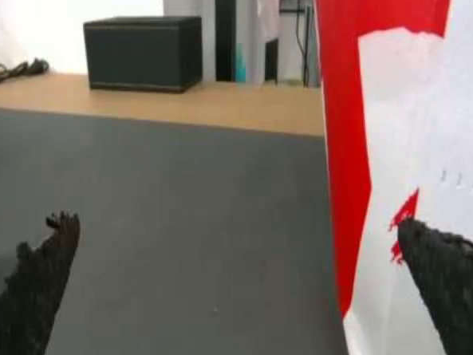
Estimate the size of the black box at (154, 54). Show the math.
Physical size ≈ 22.7 cm
Edges: (86, 54), (201, 54)
Apparent size = 201 − 86 = 115 px
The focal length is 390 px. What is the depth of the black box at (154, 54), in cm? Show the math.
Distance = focal length × physical size ÷ apparent size = 390 × 22.7 ÷ 115 = 77.0 cm
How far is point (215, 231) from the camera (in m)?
0.34
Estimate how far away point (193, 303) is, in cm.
27.1
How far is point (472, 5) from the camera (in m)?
0.13
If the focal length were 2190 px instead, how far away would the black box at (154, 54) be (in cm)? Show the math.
Distance = focal length × physical size ÷ apparent size = 2190 × 22.7 ÷ 115 = 432.3 cm
